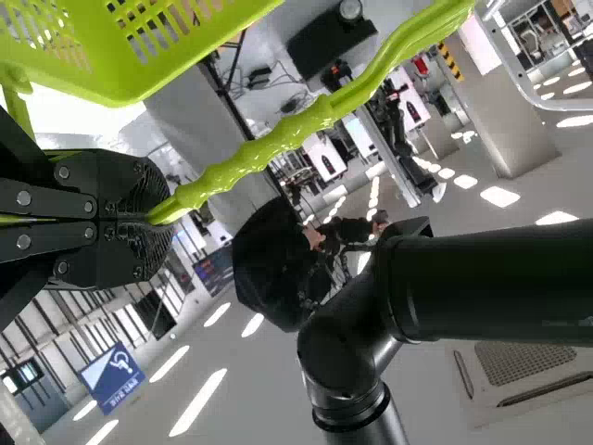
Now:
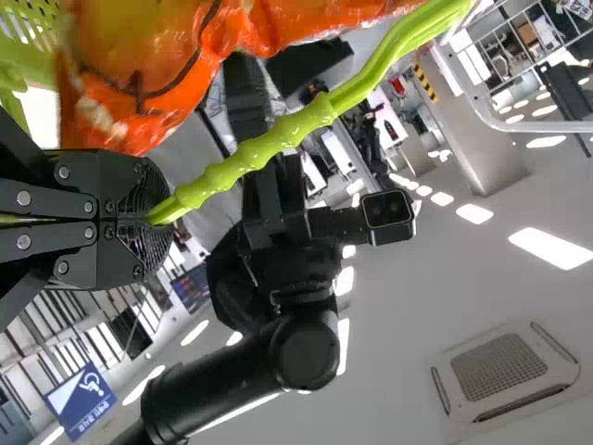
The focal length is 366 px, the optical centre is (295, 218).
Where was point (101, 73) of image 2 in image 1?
moved
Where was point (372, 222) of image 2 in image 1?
moved
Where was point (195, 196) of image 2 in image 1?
moved
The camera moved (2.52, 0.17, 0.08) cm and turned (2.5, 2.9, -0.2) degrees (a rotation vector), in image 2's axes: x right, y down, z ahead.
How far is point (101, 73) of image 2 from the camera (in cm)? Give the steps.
In image 1: it moved, so can't triangulate
Depth ≈ 19.5 cm
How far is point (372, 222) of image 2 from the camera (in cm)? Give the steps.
In image 1: it moved, so can't triangulate
Depth ≈ 33.3 cm
